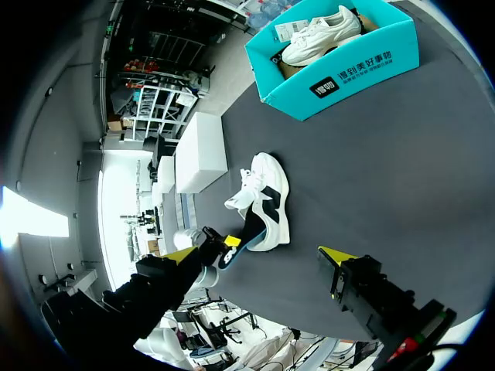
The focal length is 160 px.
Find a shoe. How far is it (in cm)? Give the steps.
Location: (264, 192)
Endpoints: (245, 170), (283, 243)
Span in the image = √((283 − 245)² + (243 − 170)²) = 82 px
True span ≈ 24.3 cm
Distance = focal length × true span ÷ span in the image = 160 × 24.3 ÷ 82 = 47.4 cm
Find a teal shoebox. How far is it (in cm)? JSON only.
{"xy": [310, 88], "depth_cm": 28.6}
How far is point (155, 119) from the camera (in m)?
3.190
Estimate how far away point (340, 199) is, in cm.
34.8
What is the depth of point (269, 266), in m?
0.521
